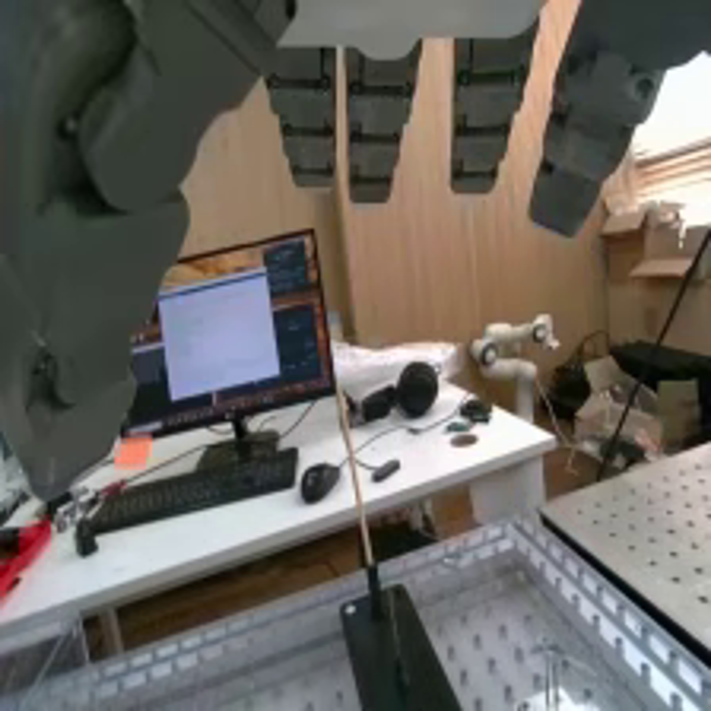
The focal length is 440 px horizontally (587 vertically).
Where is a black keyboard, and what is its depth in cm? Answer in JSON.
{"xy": [138, 506], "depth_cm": 91.0}
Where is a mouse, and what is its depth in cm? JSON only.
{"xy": [315, 484], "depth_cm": 81.3}
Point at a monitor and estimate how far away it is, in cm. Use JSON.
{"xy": [236, 334], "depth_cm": 107.1}
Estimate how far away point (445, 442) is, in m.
0.933
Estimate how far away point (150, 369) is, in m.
1.059
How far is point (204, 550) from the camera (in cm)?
73.1
